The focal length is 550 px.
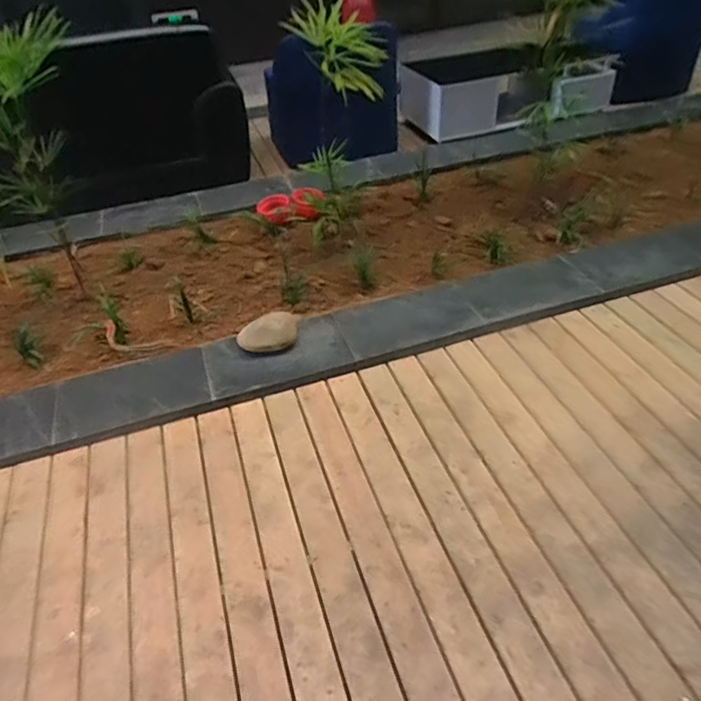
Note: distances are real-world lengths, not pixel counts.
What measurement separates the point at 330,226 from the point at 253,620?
5.146ft

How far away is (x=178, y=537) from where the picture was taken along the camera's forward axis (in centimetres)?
142.3

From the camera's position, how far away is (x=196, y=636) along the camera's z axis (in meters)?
1.248

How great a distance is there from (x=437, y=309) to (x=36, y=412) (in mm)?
1364

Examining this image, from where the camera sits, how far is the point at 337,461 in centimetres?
155.6

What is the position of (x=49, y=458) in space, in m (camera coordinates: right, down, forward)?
(-0.895, 0.322, 1.633)

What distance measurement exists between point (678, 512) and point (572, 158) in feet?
4.923

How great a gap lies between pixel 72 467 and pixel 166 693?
2.378 feet

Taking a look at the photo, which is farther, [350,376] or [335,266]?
[335,266]

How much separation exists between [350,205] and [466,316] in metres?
0.888

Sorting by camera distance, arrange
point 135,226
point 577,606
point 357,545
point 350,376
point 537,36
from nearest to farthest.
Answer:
point 577,606, point 357,545, point 350,376, point 537,36, point 135,226

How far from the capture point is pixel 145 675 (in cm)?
119.1

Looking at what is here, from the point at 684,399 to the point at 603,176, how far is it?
1217 millimetres

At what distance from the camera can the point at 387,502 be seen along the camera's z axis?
143.0 cm

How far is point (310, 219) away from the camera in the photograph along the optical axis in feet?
7.831

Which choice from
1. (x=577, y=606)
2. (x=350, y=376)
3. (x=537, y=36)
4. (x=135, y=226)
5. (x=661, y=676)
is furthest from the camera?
(x=135, y=226)

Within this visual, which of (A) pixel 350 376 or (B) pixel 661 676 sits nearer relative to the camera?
(B) pixel 661 676

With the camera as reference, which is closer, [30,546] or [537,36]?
[30,546]

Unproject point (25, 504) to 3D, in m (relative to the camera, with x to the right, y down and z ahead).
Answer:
(-0.903, 0.429, 1.528)

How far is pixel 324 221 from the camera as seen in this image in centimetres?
234.8

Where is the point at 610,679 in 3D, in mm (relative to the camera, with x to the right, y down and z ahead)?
(523, 663, 1108)

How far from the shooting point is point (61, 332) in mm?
2027

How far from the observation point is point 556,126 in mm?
2419
